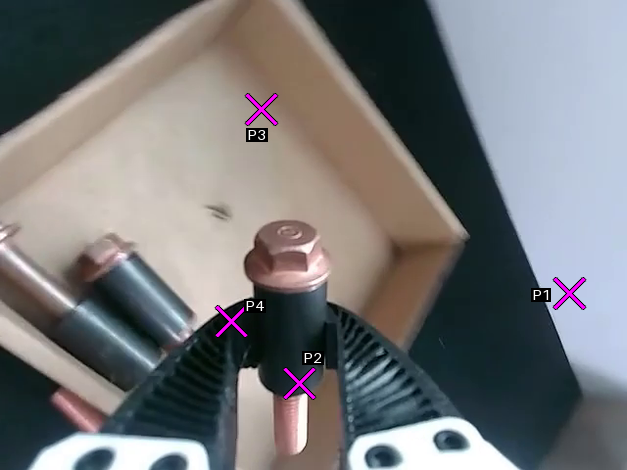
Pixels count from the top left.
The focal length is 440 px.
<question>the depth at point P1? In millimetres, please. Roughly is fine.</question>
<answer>Close to 332 mm.</answer>
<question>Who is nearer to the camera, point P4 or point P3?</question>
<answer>I'd say point P4.</answer>
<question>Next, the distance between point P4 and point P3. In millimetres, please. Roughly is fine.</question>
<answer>Around 130 mm, point to point.</answer>
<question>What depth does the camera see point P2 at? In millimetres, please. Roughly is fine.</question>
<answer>117 mm.</answer>
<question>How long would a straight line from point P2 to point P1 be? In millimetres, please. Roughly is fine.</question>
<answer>Just about 291 mm.</answer>
